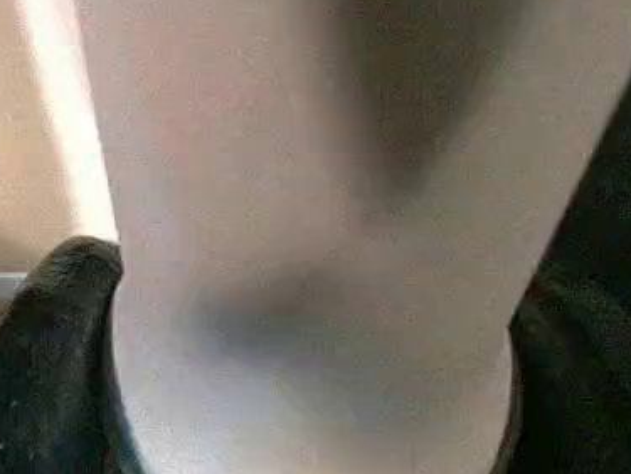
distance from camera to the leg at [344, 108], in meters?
It's roughly 0.045 meters from the lens.
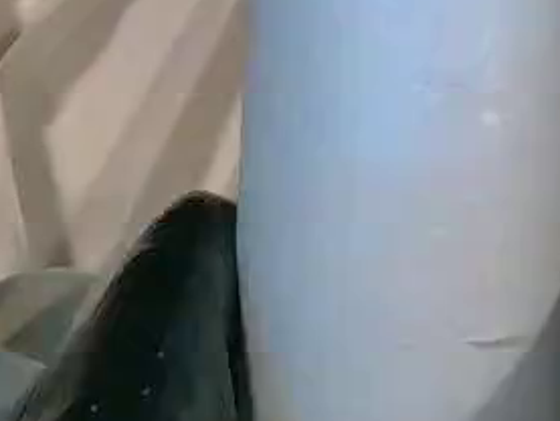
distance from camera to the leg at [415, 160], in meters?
It's roughly 0.081 meters from the lens.
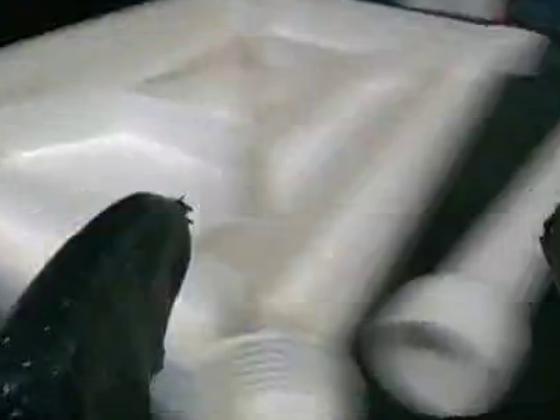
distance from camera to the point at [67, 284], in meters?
It's roughly 0.073 meters from the lens.
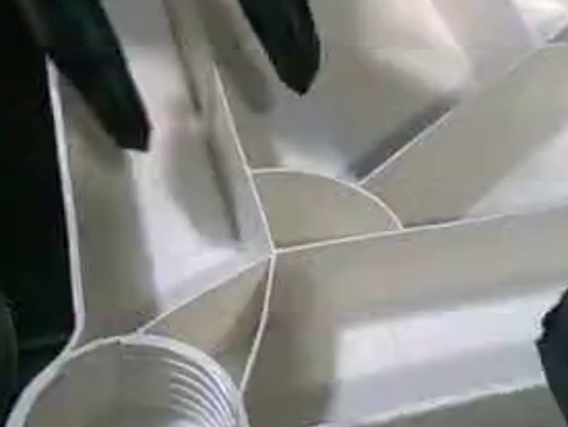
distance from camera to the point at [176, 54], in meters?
It's roughly 0.332 meters from the lens.
